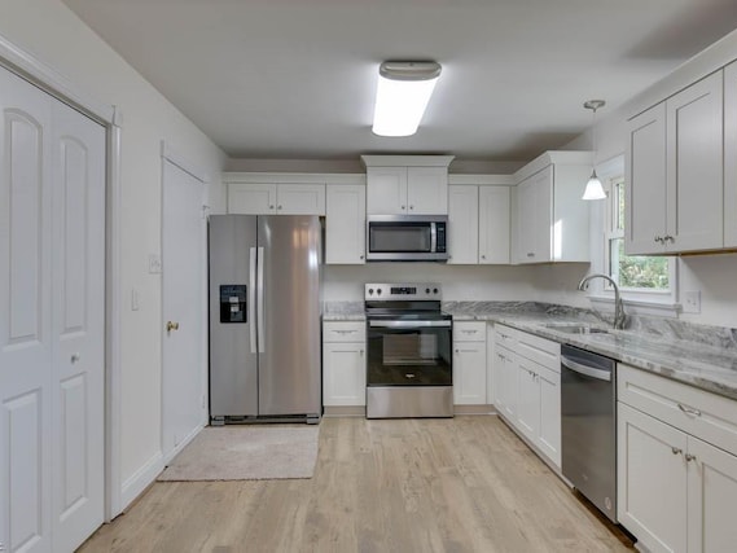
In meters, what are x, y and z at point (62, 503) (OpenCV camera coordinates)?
(-1.30, 0.96, 1.94)

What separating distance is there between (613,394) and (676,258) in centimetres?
101

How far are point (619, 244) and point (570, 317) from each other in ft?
2.51

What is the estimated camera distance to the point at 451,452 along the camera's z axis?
125 inches

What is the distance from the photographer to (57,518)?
1901mm

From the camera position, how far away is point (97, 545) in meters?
2.09

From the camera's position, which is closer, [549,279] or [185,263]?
[185,263]

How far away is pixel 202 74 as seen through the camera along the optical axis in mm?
2566

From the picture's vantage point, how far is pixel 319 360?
3.86 meters

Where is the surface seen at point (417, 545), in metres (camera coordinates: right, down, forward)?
(0.23, 1.24, 2.09)

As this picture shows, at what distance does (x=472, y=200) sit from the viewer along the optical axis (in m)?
4.30

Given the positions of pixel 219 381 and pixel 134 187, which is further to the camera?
pixel 219 381

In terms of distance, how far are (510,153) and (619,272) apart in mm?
1581

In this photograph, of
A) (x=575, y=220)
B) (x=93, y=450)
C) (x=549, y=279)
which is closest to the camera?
(x=93, y=450)

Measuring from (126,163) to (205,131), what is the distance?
1.30m

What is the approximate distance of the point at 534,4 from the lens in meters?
1.89

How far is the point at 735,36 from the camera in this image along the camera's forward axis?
5.76 ft

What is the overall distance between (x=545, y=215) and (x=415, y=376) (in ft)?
5.60

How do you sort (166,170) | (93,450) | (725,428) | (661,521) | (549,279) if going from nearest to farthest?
(725,428)
(661,521)
(93,450)
(166,170)
(549,279)

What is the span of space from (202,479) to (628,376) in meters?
2.42

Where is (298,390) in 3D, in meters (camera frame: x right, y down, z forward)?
(-0.58, 0.95, 3.80)

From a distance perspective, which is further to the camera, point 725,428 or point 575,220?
point 575,220

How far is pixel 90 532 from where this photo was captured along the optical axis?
2142mm
